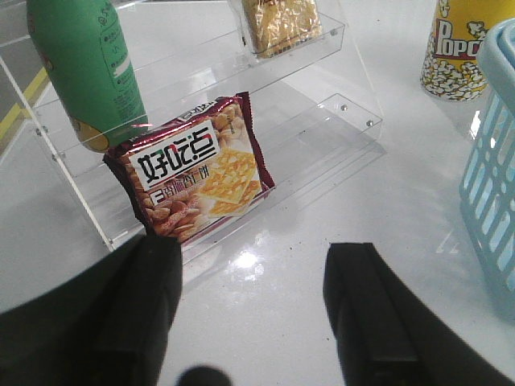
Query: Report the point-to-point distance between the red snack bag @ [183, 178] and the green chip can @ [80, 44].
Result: Around 13.2cm.
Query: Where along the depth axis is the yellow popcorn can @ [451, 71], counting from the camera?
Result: Around 53.4cm.
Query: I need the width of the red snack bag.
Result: Around 13.3cm.
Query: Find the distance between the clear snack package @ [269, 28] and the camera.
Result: Around 43.1cm.
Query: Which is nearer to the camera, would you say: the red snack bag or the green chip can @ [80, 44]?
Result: The green chip can.
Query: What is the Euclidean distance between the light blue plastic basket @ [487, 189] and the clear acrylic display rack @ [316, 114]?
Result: Around 24.9cm.
